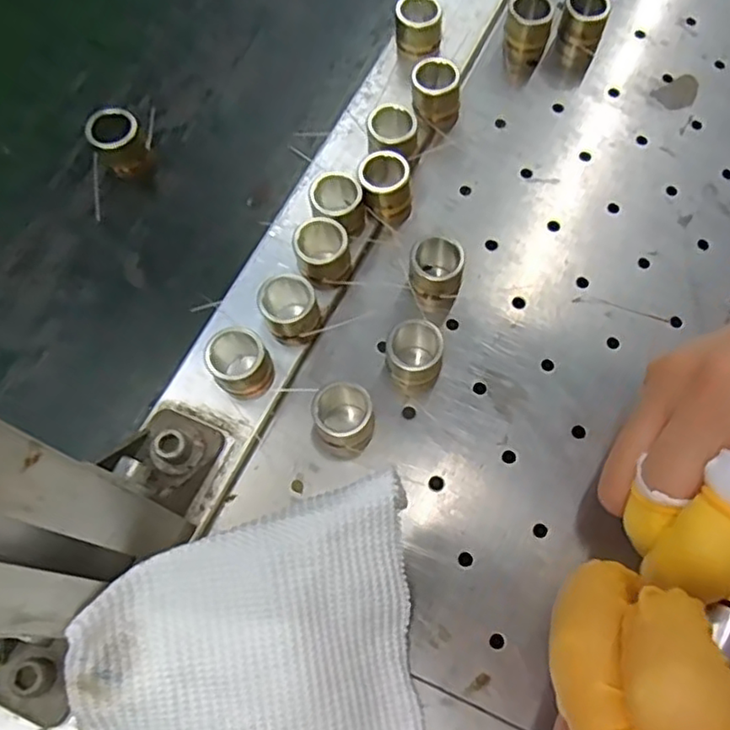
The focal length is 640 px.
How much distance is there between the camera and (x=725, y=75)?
0.983ft

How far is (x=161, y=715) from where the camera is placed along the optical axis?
17.8 cm

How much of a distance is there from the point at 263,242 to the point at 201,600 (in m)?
0.147

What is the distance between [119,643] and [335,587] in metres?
0.059

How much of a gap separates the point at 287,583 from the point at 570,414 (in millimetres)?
120

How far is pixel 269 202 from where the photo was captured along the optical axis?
11.06 inches

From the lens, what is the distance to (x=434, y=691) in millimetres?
197

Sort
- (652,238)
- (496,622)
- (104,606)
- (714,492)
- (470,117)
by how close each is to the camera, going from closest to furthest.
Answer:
(714,492)
(104,606)
(496,622)
(652,238)
(470,117)

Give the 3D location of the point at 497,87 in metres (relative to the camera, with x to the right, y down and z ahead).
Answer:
(0.063, -0.127, 0.301)

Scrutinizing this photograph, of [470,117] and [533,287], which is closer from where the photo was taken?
[533,287]

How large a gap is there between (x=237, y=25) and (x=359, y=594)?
0.923ft

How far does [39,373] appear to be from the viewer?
0.260 metres

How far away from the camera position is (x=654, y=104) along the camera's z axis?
0.291 meters

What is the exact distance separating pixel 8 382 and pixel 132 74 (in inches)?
6.19

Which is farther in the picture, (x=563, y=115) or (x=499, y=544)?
(x=563, y=115)

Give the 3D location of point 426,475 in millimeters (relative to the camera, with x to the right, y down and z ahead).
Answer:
(23, 40, 226)

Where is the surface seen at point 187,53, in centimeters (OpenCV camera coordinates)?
(-8.2, -14.7, 32.7)

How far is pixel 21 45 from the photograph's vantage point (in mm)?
332

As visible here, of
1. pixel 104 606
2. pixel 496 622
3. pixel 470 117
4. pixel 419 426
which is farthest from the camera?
pixel 470 117

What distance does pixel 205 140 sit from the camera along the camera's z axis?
0.990 ft

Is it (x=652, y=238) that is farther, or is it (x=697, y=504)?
(x=652, y=238)

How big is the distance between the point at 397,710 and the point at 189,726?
0.061m

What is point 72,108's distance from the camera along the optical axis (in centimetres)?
31.4
